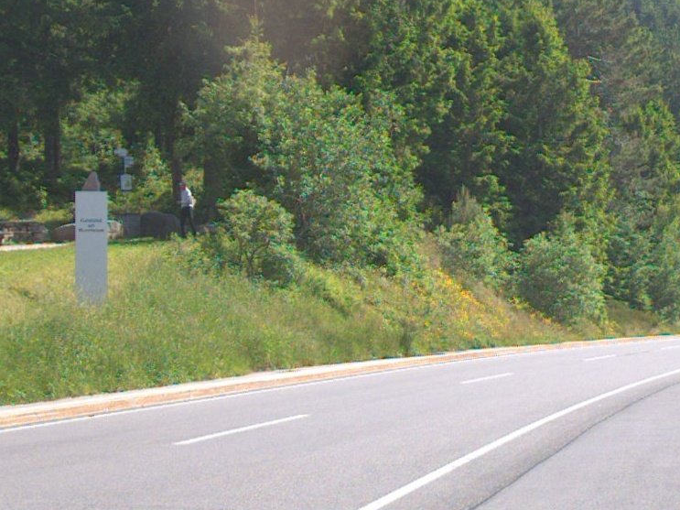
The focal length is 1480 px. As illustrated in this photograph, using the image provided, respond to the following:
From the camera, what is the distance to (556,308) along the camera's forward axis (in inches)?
2651

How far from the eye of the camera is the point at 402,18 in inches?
2213

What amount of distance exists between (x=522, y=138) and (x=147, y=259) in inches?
1439

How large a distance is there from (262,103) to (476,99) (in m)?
26.9

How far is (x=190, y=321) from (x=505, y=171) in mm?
42458

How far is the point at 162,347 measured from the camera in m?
30.4

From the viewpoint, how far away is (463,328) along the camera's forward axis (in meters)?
51.7

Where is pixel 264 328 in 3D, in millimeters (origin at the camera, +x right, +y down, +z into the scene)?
(-1851, 1718, 36788)

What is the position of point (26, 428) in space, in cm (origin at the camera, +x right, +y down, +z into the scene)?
(-400, 212, 1959)

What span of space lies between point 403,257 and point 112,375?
84.2 ft

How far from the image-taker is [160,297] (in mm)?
34073

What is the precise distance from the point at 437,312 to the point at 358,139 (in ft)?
20.1

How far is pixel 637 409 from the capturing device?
18.8 m

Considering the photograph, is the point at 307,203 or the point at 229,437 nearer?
the point at 229,437

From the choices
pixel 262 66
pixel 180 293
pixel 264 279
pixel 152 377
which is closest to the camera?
pixel 152 377

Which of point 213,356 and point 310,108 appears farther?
point 310,108

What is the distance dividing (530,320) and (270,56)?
59.1 feet

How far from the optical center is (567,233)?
6545 cm

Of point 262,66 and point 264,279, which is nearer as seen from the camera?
point 264,279

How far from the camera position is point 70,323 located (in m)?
27.7

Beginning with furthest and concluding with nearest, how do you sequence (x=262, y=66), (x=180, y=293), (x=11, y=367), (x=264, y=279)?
(x=262, y=66), (x=264, y=279), (x=180, y=293), (x=11, y=367)

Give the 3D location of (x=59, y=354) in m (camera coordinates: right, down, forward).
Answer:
(-4.88, 1.67, 26.67)

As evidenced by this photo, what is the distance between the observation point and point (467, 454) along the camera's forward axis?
547 inches
